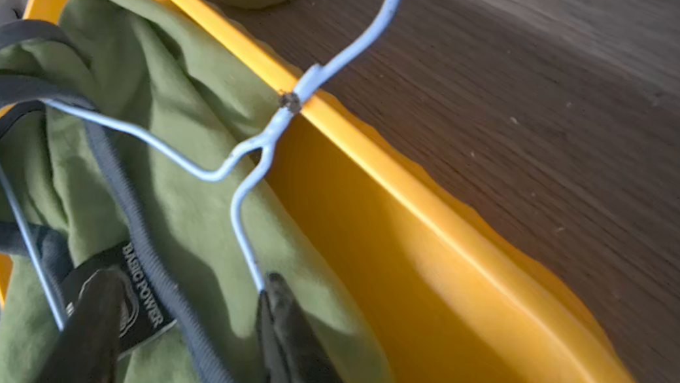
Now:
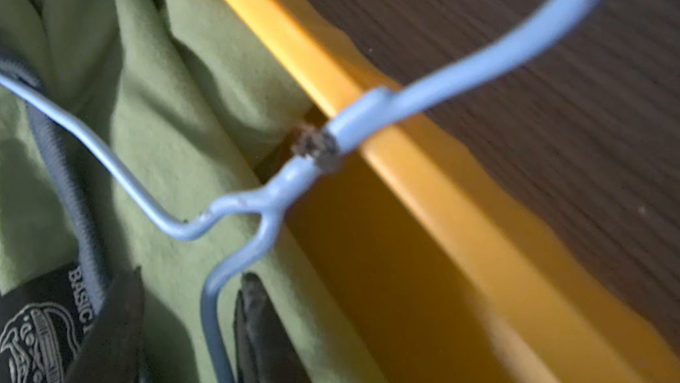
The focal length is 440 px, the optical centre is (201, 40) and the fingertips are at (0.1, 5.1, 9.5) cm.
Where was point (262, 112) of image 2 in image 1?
[250, 114]
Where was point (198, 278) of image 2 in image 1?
[225, 205]
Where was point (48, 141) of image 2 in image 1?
[106, 152]
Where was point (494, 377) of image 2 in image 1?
[406, 273]
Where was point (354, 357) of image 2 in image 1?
[317, 263]
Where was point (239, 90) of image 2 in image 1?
[235, 103]
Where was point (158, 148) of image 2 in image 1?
[186, 145]
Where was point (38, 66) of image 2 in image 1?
[95, 103]
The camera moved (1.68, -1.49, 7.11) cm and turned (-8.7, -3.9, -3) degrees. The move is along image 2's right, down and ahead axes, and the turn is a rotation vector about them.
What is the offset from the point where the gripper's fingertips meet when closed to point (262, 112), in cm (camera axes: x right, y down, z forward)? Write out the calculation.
Match in image 1: (250, 114)
Lens distortion: small
Without the rotation = (250, 114) rotated by (8.7, 3.9, 3) degrees = (278, 50)
Parallax in y = 50 - 112 = -62 px
Pixels from centre = 50 - 40 = 10 px
Depth = (focal length * move down - pixels from centre * move ahead) / parallax = (440 * (-1.49) - 10 * 7.11) / (-62) = (-655.6 - 71.1) / (-62) = -726.7 / (-62) = 11.7 cm
Right of the camera = (x - centre x) * depth / focal length = (262 - 201) * 11.7 / 440 = 1.6 cm
Down from the camera = (y - centre y) * depth / focal length = (112 - 40) * 11.7 / 440 = 1.9 cm
Offset = (right, down, depth) - fingertips = (1.6, 1.9, 11.7) - (0.1, 5.1, 9.5) = (1.5, -3.2, 2.2) cm
Is that point where the fingertips would close? no
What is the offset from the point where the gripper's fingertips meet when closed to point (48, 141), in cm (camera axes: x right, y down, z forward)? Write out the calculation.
Match in image 1: (106, 152)
Lens distortion: small
Without the rotation = (106, 152) rotated by (8.7, 3.9, 3) degrees = (135, 78)
Parallax in x = 135 - 48 = 87 px
Pixels from centre = 135 - 201 = -66 px
Depth = (focal length * move right - pixels from centre * move ahead) / parallax = (440 * 1.68 - (-66) * 7.11) / 87 = (739.2 - (-469.26)) / 87 = 1208.46 / 87 = 13.9 cm
Right of the camera: about -4.8 cm
Down from the camera: about 3.0 cm
Offset = (right, down, depth) - fingertips = (-4.8, 3.0, 13.9) - (0.1, 5.1, 9.5) = (-4.9, -2.1, 4.4) cm
Is that point where the fingertips would close? no
